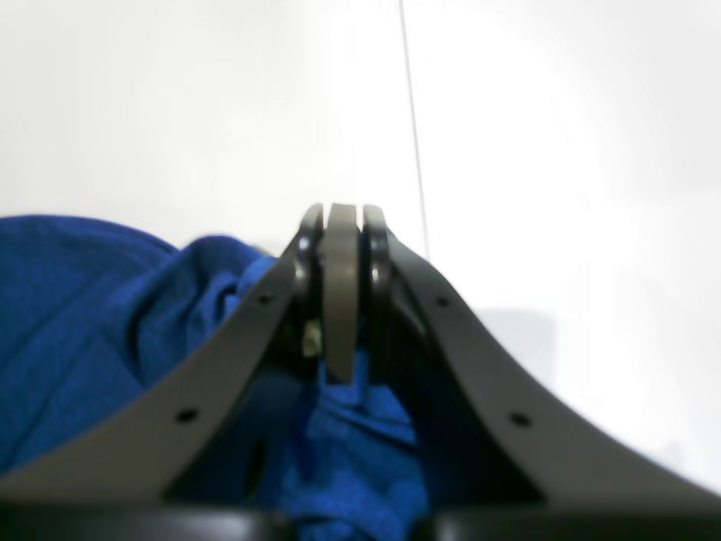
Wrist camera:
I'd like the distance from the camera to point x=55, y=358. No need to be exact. Roughly 25 cm.
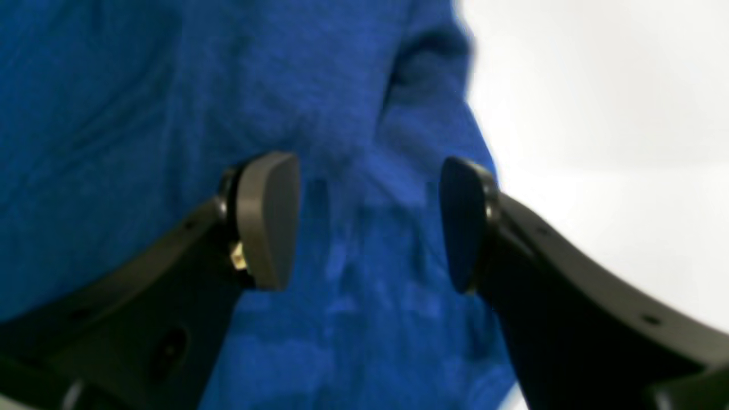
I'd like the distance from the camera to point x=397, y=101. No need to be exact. Roughly 17 cm.
